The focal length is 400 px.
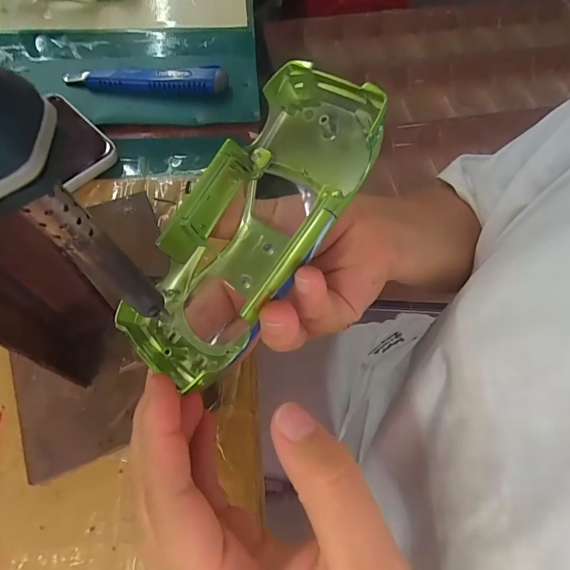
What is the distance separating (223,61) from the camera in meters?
0.332

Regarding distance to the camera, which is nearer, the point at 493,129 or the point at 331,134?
the point at 331,134

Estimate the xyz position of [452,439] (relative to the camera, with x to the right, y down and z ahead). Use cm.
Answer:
(8.1, 7.6, 20.8)

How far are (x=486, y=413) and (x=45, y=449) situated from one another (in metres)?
0.213

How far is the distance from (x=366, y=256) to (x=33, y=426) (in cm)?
19.0

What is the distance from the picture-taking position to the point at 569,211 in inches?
8.28

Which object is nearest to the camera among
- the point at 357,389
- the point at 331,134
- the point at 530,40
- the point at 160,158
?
the point at 331,134

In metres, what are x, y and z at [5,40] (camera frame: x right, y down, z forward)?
(-0.240, -0.209, 0.320)

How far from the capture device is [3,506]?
192 millimetres

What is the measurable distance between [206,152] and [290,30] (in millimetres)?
599

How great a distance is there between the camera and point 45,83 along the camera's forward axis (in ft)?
1.034

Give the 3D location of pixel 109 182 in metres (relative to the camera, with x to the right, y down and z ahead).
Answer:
(-0.125, -0.073, 0.275)

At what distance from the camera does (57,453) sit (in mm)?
196

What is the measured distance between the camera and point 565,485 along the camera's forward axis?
0.533 ft

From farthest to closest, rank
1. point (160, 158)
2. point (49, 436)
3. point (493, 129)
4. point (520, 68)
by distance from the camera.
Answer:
point (520, 68) → point (493, 129) → point (160, 158) → point (49, 436)

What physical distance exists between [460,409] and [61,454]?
199 mm

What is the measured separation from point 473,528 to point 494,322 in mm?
92

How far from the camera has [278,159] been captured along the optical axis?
0.174m

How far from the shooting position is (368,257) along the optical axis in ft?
0.651

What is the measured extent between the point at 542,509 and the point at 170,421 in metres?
0.145

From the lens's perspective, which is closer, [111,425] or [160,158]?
[111,425]

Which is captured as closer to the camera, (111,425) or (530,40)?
(111,425)

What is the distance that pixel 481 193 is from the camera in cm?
30.0
